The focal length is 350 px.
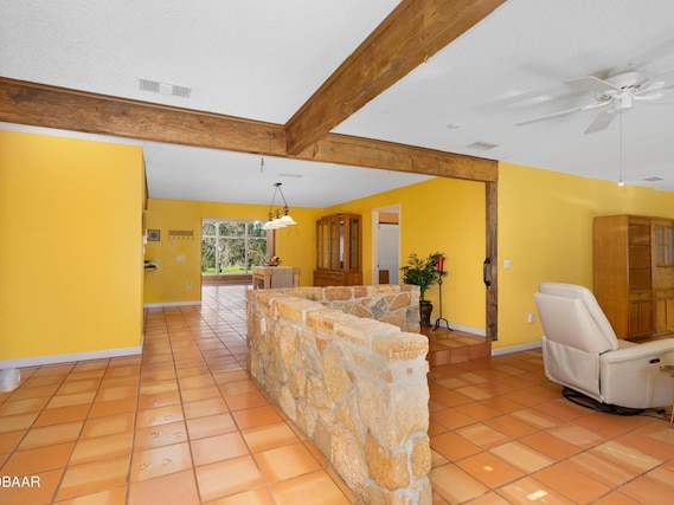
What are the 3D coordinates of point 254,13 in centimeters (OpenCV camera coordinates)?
(-41, -119, 172)

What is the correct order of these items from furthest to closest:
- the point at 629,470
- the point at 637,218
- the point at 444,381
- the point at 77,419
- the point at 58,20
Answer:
the point at 637,218 → the point at 444,381 → the point at 77,419 → the point at 629,470 → the point at 58,20

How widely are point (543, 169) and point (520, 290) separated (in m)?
1.71

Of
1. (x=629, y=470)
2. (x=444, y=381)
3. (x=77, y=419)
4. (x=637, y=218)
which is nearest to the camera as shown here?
(x=629, y=470)

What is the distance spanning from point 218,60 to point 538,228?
15.0 ft

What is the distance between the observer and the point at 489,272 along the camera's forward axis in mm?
4528

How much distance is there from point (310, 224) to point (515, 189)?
5529 millimetres

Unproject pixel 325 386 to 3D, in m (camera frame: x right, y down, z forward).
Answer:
(-0.07, 0.80, 2.09)

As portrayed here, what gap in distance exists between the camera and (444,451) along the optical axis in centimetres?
228

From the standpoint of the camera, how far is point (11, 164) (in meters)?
3.47

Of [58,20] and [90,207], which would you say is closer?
[58,20]

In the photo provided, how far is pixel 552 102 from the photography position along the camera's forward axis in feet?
9.23

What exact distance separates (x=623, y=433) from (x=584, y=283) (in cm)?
346

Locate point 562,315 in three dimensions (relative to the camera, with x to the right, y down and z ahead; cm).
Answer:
(183, 51, 292)

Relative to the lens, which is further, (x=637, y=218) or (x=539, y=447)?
(x=637, y=218)

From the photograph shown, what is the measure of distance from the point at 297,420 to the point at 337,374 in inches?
29.9

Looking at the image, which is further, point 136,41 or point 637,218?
point 637,218

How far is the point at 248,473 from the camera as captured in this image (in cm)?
196

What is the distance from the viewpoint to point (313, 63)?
219 cm

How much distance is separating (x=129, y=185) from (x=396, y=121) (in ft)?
10.2

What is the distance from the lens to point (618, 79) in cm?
230

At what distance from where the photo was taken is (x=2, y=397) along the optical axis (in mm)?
2786

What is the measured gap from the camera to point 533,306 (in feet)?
16.2
